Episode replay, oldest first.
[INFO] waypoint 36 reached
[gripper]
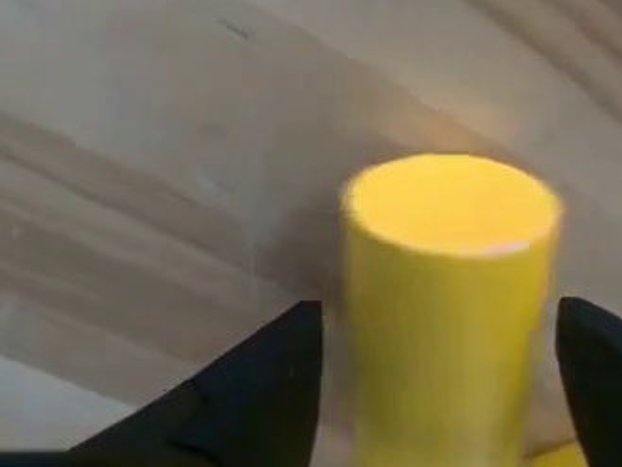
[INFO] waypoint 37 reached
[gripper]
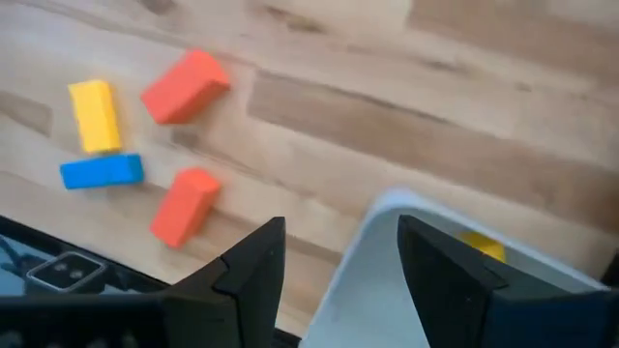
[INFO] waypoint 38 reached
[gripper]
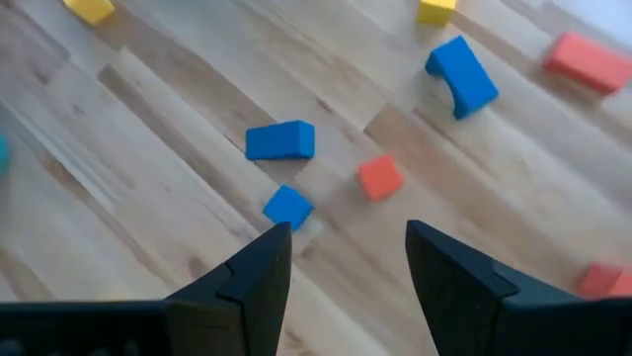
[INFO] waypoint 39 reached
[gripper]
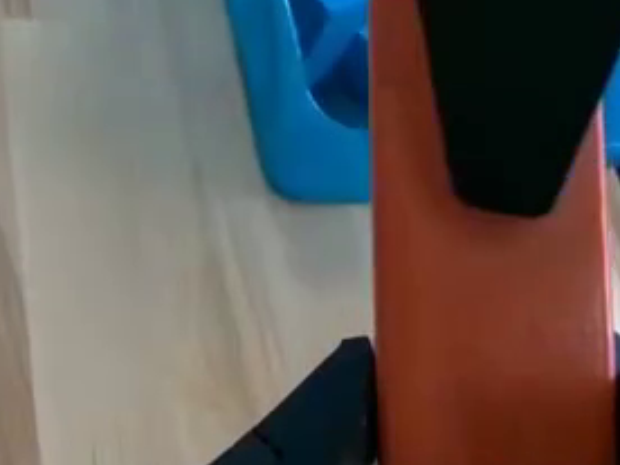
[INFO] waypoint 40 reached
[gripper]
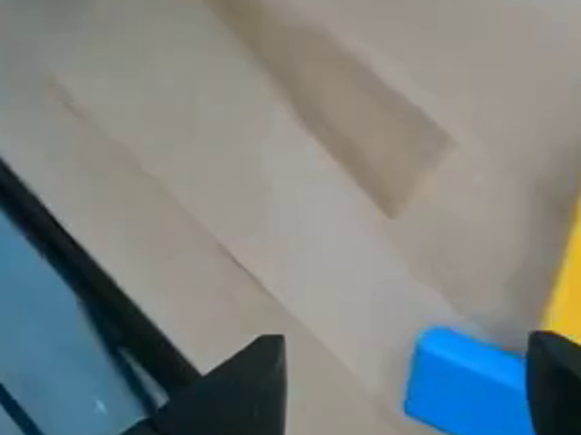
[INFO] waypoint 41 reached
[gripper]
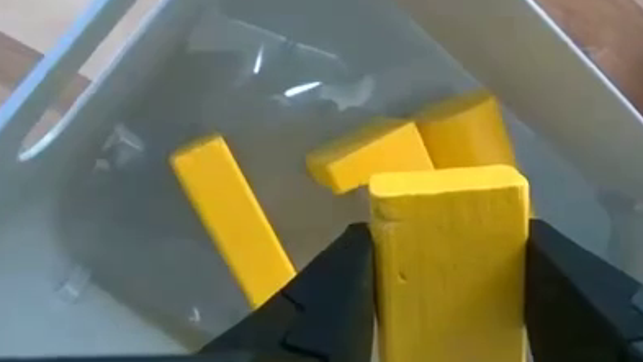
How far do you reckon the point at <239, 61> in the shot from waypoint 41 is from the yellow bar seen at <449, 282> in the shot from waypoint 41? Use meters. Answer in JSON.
{"estimate_m": 0.105}

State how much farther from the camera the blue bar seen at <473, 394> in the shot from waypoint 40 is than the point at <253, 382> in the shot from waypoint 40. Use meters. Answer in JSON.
{"estimate_m": 0.088}

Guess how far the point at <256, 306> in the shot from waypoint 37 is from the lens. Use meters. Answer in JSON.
{"estimate_m": 0.072}

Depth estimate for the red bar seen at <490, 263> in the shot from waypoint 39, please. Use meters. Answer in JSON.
{"estimate_m": 0.086}

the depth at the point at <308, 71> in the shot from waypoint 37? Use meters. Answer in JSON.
{"estimate_m": 0.251}

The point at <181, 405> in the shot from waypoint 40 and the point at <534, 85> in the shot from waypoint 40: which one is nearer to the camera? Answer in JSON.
{"estimate": "point at <181, 405> in the shot from waypoint 40"}

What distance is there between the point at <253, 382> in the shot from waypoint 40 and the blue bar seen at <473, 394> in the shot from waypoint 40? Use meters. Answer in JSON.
{"estimate_m": 0.106}

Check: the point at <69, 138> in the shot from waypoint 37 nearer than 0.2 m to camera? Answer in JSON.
{"estimate": false}

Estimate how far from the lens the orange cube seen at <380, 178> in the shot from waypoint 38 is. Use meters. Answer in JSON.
{"estimate_m": 0.261}

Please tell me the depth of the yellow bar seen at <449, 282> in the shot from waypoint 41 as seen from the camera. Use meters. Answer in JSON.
{"estimate_m": 0.092}

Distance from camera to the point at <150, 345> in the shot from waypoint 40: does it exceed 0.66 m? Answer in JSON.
{"estimate": false}

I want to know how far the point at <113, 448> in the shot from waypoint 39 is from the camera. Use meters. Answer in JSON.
{"estimate_m": 0.248}

